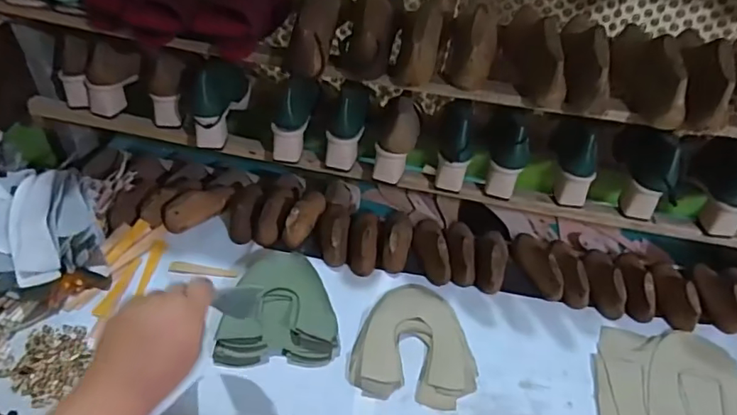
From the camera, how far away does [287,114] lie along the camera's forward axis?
0.874 m

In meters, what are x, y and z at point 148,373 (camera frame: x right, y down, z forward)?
(-0.179, 0.134, 0.433)

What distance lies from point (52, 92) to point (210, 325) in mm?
630

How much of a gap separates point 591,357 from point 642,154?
1.080 feet

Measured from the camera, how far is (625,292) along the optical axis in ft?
2.791

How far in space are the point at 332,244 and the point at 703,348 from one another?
602 millimetres

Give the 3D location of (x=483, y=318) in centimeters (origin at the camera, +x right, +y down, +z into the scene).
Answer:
(18.1, 17.5, 84.2)

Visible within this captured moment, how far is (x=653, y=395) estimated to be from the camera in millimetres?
762

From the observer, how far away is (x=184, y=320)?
0.467 metres

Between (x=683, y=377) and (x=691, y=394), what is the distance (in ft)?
0.085

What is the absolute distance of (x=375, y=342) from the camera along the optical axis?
0.785 meters

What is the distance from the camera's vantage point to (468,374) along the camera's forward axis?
0.768 m

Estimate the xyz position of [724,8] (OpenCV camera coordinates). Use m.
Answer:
(0.640, -0.356, 0.960)

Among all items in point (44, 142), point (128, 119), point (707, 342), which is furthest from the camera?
point (44, 142)

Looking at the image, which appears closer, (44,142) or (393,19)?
(393,19)

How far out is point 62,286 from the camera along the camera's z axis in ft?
2.688

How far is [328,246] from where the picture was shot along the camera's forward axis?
0.899 m

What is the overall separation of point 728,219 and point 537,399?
0.429 meters

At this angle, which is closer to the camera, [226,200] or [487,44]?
[487,44]

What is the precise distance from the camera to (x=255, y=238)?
0.925m

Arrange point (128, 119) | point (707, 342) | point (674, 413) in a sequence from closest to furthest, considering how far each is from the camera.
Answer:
1. point (674, 413)
2. point (707, 342)
3. point (128, 119)

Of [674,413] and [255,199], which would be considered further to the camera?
[255,199]

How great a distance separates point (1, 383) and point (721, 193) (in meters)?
1.094
